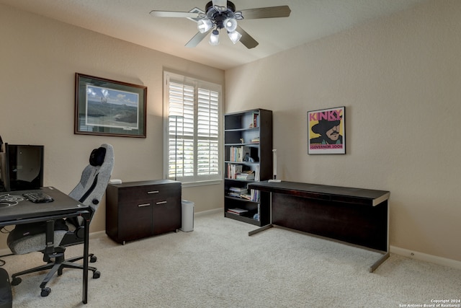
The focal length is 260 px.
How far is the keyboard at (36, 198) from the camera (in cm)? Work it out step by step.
Endpoints: (24, 197), (52, 198)
True size ≈ 22.6 cm
Size in pixels = sqrt((52 - 24)^2 + (198 - 197)^2) = 28 px
Distance from the camera = focal length * true size / size in pixels = 260 * 22.6 / 28 = 209.9 cm
